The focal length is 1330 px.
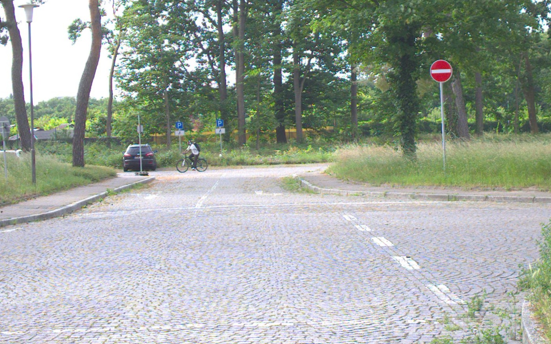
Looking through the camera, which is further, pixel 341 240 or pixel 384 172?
pixel 384 172

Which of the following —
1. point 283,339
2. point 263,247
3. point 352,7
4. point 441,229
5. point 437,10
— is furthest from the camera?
point 352,7

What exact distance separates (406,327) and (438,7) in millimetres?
26989

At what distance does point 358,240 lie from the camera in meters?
18.8

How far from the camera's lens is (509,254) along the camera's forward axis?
16.2 m

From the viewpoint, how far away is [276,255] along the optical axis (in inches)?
657

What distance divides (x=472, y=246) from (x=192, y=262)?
3.83 meters

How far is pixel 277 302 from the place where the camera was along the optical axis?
12.1 metres

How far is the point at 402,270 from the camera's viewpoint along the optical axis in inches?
579

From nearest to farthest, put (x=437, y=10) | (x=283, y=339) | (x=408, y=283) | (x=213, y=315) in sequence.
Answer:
(x=283, y=339)
(x=213, y=315)
(x=408, y=283)
(x=437, y=10)

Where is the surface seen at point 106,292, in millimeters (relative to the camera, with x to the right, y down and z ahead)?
(-1669, 1186, 13167)

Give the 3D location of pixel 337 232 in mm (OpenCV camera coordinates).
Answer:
(967, 930, 20829)

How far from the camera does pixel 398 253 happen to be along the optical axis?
16.7 m

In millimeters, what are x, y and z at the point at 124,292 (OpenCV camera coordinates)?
(-1498, 1192, 13227)

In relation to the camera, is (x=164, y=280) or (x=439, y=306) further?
(x=164, y=280)

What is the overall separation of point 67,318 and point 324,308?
2.20 meters

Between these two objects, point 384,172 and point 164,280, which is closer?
point 164,280

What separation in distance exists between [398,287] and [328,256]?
11.6ft

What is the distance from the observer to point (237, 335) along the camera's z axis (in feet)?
33.6

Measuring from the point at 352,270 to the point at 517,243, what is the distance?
12.8 ft

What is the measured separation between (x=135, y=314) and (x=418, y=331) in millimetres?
2604

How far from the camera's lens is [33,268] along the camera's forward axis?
16.0m

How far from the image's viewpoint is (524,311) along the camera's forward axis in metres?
11.2
